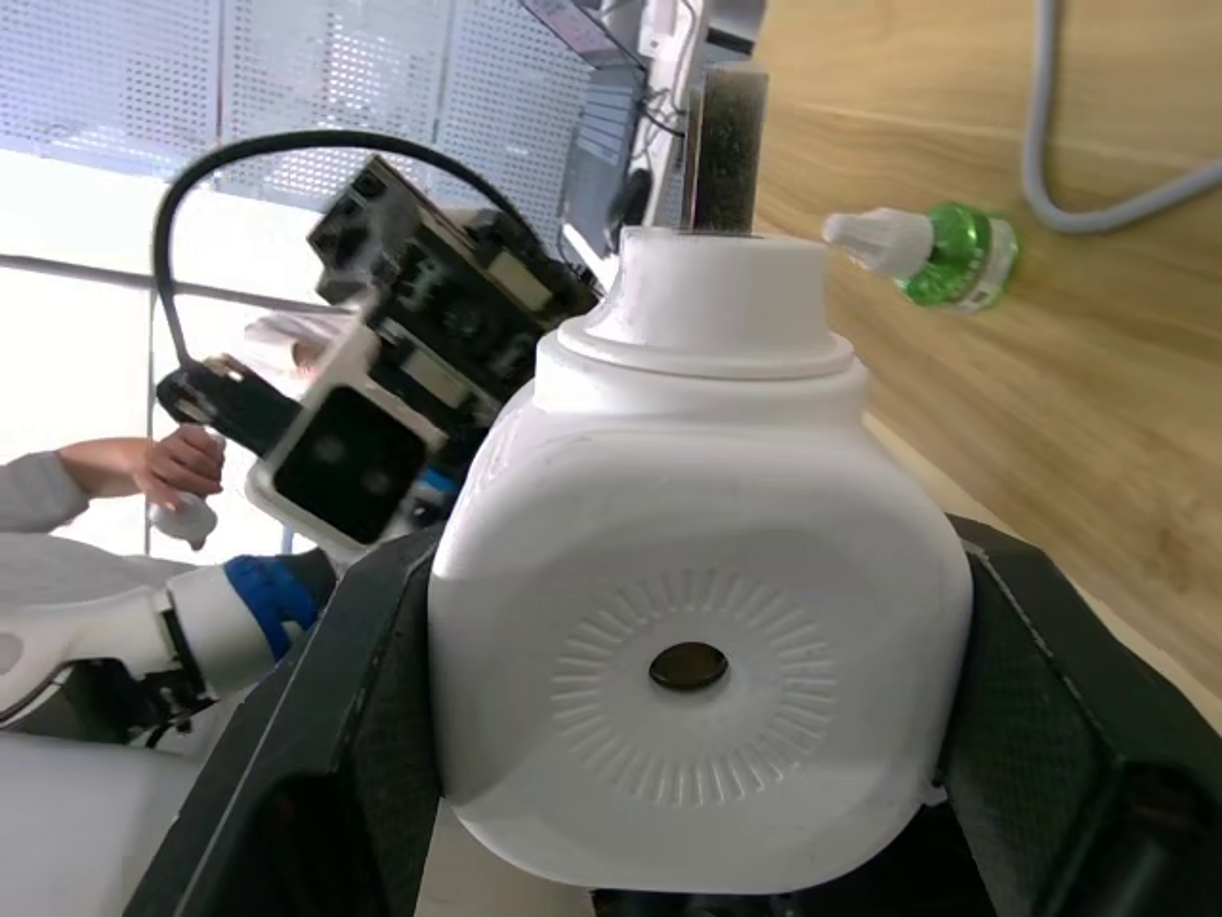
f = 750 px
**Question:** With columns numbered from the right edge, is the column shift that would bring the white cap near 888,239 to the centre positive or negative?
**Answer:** positive

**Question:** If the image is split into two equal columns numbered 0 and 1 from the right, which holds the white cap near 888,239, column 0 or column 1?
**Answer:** column 0

